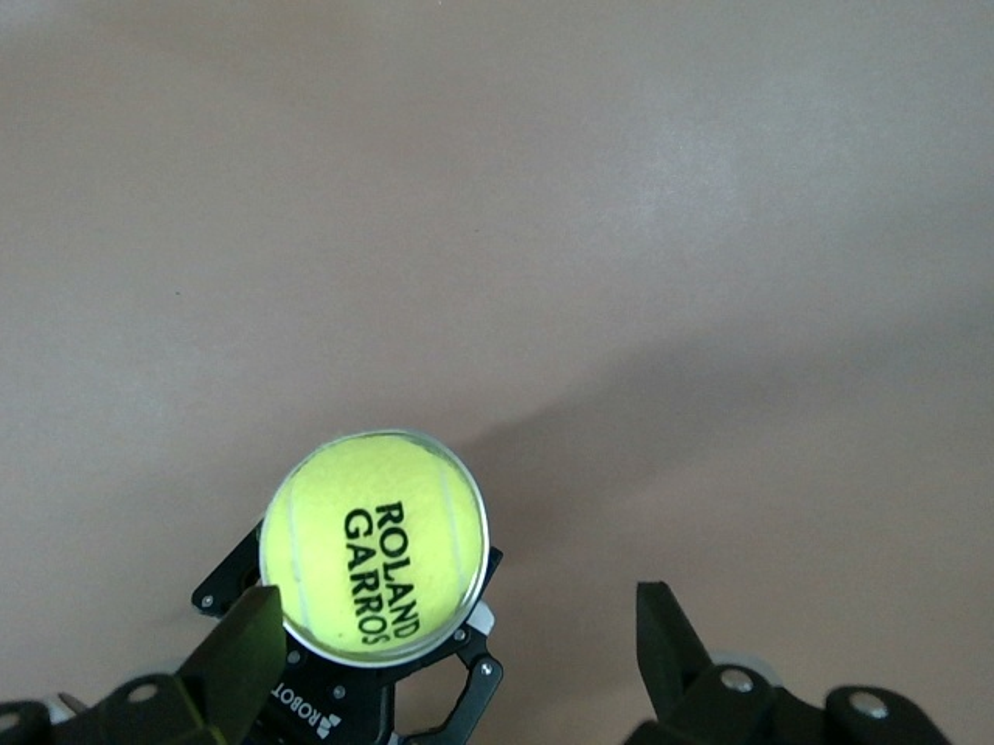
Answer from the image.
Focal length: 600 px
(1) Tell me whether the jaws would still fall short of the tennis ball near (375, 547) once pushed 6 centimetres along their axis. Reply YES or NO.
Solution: NO.
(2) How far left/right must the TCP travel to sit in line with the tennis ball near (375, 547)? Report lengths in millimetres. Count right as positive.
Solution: -29
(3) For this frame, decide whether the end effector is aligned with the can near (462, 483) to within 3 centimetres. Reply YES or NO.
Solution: YES.
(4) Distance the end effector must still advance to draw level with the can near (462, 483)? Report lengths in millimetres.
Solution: 43
